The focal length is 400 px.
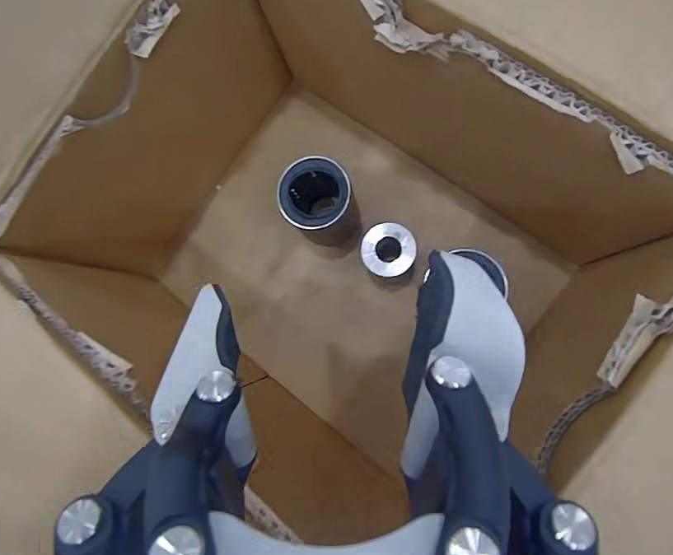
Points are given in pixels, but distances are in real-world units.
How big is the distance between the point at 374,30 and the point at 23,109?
18.6 cm

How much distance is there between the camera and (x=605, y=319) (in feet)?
0.643

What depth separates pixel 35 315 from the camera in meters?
0.190

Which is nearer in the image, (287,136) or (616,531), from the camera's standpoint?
(616,531)

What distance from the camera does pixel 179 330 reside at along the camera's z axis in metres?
0.283

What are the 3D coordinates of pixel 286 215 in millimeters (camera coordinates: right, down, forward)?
(-36, -41, 263)

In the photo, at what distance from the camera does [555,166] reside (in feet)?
0.675

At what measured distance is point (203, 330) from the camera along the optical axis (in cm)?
10.0

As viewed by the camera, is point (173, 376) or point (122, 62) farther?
point (122, 62)

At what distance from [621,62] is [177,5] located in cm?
22.1

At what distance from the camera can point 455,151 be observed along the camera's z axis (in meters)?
0.268

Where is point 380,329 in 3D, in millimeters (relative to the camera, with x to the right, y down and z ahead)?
(31, 42, 313)

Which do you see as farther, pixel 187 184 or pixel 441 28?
pixel 187 184

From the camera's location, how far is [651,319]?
0.500 feet

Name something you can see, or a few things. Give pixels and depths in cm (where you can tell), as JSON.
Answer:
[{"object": "silver ring", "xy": [388, 248]}, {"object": "box", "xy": [405, 114], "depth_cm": 26.7}, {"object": "dark sleeve", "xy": [314, 202], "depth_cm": 29.5}]

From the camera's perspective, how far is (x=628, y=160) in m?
0.162

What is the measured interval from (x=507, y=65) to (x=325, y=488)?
239 millimetres

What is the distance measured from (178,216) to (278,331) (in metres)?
0.128
